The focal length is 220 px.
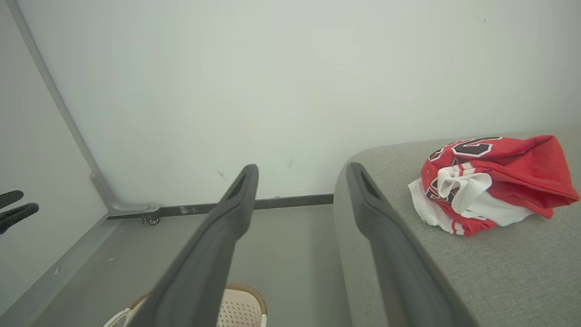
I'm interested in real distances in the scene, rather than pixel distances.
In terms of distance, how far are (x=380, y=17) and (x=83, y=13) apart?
2.895 feet

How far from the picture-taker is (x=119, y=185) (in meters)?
0.958

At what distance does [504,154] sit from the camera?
242 mm

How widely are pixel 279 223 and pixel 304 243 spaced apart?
0.474 ft

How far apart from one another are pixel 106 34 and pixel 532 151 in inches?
40.77

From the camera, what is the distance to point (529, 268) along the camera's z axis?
0.239m

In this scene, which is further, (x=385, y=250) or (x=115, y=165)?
(x=115, y=165)

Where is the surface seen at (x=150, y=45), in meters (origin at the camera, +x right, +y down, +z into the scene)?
(-0.439, -0.423, 0.685)

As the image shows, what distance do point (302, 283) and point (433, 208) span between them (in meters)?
0.487

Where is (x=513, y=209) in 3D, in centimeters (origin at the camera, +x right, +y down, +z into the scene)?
(27.6, 3.5, 27.3)

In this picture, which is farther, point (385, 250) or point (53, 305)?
point (53, 305)

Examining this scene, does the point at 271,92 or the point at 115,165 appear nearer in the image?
the point at 271,92

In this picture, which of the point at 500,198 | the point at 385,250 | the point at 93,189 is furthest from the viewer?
the point at 93,189

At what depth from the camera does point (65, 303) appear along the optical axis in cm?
69.3

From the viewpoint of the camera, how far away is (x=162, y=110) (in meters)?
0.792

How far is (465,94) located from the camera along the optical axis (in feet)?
2.319

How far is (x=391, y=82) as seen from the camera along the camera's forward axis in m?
0.705

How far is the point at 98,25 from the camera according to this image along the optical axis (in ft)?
2.173

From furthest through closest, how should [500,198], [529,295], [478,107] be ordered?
[478,107] → [500,198] → [529,295]

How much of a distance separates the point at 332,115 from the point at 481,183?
575mm

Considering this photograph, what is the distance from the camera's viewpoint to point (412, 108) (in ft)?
2.441

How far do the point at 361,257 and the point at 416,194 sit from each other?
132 mm

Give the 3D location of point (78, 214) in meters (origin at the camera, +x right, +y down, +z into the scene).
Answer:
(-0.804, 0.124, 0.825)
